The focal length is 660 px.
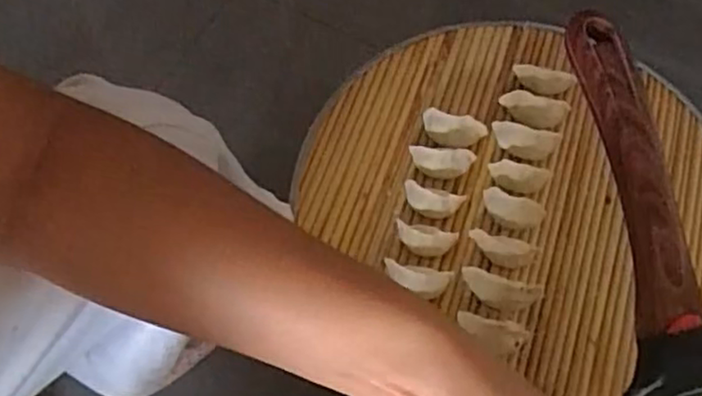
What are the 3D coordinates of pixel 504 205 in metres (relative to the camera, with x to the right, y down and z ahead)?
(0.139, 0.007, 0.590)

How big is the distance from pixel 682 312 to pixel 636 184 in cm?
7.1

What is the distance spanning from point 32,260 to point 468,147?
431mm

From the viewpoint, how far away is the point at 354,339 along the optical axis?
25.6 cm

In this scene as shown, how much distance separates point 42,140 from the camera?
254 mm

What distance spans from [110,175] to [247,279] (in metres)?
0.069

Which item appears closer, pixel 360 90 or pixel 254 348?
pixel 254 348

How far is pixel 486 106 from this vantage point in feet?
2.079

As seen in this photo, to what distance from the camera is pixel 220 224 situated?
0.881 ft

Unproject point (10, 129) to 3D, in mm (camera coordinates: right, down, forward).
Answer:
(-129, -26, 248)

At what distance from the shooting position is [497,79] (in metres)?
0.629

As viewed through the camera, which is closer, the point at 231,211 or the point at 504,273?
the point at 231,211

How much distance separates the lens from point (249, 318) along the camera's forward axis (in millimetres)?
267

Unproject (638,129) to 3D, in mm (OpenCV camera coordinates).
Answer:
(156, -37, 355)

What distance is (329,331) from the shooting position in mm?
259

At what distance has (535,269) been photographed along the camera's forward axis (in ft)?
1.918

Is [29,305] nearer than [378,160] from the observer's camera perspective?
Yes

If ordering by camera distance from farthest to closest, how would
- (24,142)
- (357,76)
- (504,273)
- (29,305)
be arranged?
(357,76) > (504,273) > (29,305) > (24,142)

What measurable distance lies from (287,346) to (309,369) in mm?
13

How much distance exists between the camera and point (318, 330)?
0.260 meters

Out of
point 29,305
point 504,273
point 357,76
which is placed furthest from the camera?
point 357,76

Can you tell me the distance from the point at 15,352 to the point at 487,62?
1.556 ft
